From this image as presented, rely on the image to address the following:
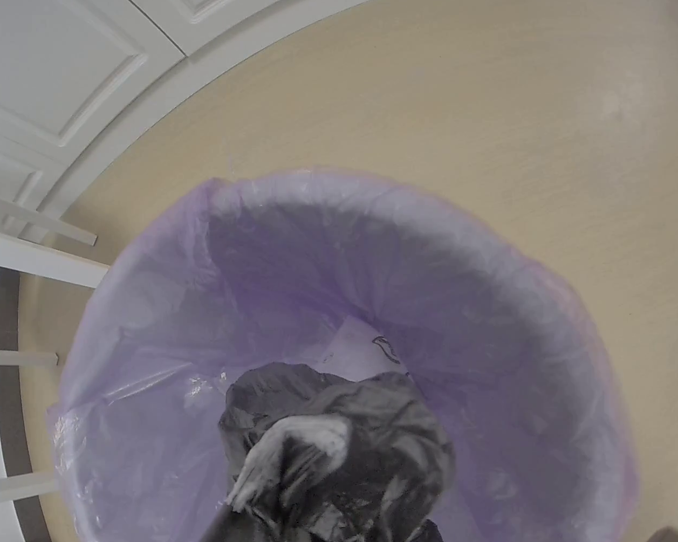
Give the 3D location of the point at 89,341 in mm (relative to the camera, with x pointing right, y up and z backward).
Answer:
(-119, -30, -98)

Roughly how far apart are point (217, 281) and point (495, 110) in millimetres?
412

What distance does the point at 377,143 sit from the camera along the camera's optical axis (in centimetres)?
36.9

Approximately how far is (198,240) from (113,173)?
27.65 inches

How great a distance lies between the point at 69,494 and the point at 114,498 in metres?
0.026

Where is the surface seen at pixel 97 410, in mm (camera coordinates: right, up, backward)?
(-126, -71, -101)

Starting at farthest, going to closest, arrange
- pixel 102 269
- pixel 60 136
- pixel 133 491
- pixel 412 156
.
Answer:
pixel 60 136
pixel 412 156
pixel 102 269
pixel 133 491

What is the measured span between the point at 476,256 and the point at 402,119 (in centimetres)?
36.1

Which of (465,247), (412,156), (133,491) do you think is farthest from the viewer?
(412,156)

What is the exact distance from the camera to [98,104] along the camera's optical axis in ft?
1.350

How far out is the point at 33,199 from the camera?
1.554 ft

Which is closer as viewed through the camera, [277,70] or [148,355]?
[148,355]

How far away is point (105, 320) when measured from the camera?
0.100 meters

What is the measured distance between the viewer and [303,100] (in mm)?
426

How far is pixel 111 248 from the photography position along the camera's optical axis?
0.468m

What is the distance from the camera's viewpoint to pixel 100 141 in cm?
48.8

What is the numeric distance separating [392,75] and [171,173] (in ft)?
1.370

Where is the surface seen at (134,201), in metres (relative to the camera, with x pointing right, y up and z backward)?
(-0.415, 0.161, -0.484)

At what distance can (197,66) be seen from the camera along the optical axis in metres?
0.468

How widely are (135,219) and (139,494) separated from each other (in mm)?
527

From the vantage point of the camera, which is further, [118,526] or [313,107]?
[313,107]

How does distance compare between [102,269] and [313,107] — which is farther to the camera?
[313,107]

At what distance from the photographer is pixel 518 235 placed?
0.297m
